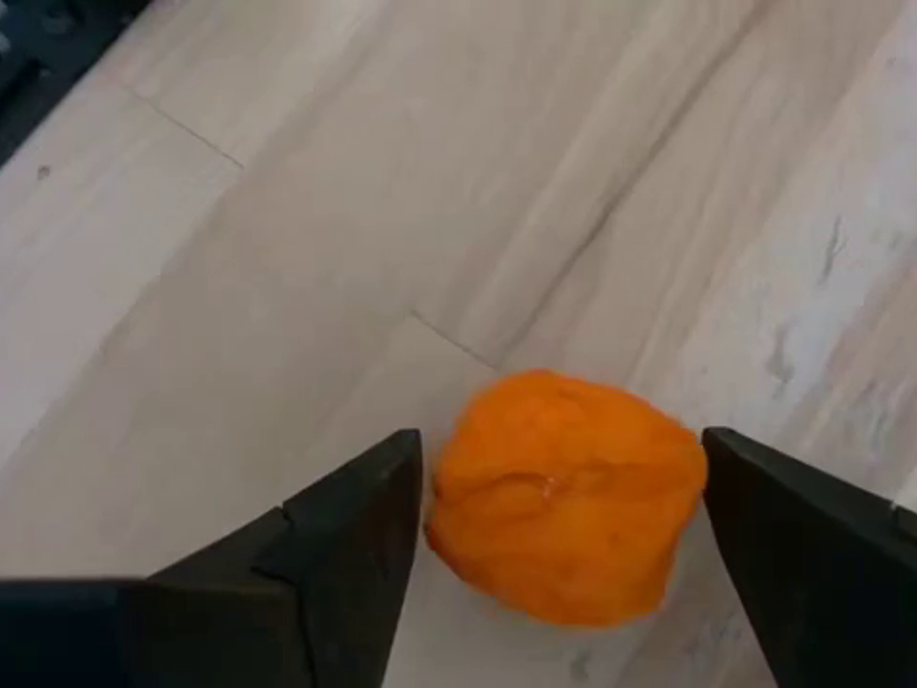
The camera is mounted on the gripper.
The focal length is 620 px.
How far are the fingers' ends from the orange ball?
0.024 metres.
